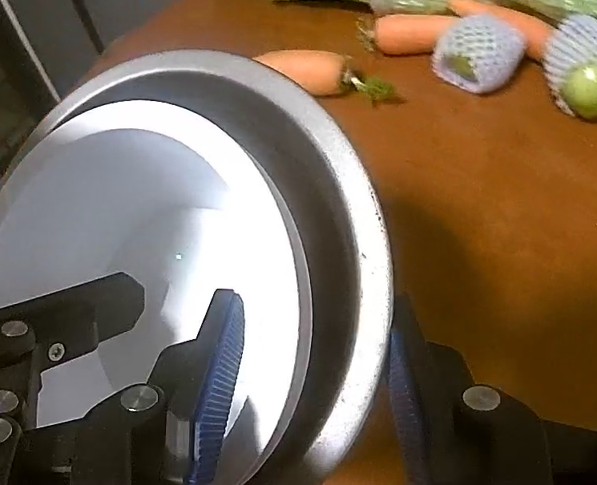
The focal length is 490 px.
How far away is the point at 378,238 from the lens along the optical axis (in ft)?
0.36

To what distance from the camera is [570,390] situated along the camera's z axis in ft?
0.67

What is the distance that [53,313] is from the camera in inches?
4.76

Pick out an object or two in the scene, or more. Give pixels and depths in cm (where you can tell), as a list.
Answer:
- white plate (131, 204): 15.2 cm
- dish (244, 228)

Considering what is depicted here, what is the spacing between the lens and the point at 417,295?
0.25m

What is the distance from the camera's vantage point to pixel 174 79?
0.14 metres

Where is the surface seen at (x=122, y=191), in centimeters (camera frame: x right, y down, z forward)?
(-5.5, -1.5, 14.7)

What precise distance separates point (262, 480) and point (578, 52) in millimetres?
298

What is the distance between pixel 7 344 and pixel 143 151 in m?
0.07

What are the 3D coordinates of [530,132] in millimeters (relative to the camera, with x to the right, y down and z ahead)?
(154, -70, 298)

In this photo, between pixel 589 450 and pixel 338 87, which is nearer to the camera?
pixel 589 450

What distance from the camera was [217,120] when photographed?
0.410 feet

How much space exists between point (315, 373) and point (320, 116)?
0.06 meters

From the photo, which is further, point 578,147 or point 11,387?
point 578,147

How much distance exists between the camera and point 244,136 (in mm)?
119

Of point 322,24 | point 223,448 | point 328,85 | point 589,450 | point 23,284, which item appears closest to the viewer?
point 589,450

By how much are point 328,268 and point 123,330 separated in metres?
0.08

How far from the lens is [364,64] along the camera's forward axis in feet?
1.21
